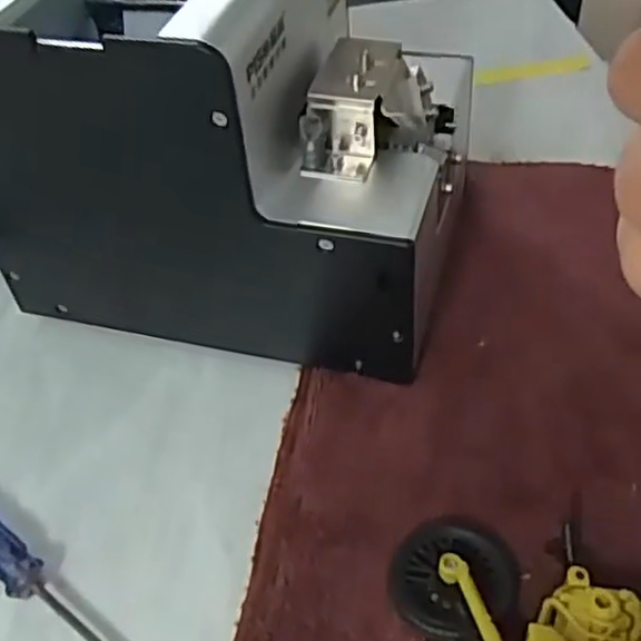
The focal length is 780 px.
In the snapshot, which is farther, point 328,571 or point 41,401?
point 41,401

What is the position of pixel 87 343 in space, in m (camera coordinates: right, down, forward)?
(-0.104, 0.010, 0.347)

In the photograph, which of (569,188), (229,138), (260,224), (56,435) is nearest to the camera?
(229,138)

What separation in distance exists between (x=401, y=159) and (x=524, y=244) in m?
0.10

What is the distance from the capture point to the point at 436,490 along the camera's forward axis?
0.904 feet

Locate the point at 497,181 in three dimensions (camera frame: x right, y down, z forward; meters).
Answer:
(0.089, -0.070, 0.391)

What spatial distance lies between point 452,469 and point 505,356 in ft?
0.19

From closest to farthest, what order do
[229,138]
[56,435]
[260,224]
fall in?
[229,138]
[260,224]
[56,435]

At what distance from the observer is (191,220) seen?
27.9 cm

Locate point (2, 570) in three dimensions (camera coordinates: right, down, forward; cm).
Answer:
(-10.8, 8.5, 26.7)

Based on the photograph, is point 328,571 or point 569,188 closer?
point 328,571

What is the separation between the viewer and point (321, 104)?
279 mm

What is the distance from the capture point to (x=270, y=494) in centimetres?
28.3

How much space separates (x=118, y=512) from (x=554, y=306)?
0.20 meters

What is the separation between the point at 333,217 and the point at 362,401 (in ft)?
0.24

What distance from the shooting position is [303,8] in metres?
0.30

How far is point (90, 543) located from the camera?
281 millimetres

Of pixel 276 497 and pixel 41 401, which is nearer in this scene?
pixel 276 497

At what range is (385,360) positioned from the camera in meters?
0.31

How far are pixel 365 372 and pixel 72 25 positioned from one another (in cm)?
17.8

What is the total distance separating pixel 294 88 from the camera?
30.0 centimetres

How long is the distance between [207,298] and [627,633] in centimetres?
18.3

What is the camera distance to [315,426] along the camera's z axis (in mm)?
288
